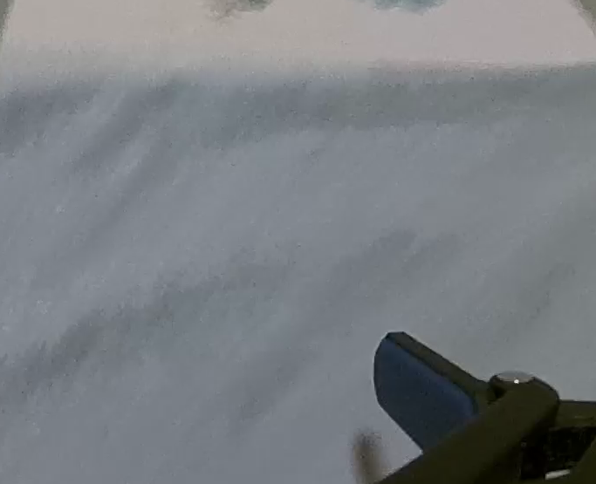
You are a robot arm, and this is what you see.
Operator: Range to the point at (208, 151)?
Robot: around 23.3 cm
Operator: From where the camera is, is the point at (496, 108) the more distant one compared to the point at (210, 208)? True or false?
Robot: true
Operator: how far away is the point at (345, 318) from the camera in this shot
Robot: around 20.2 cm
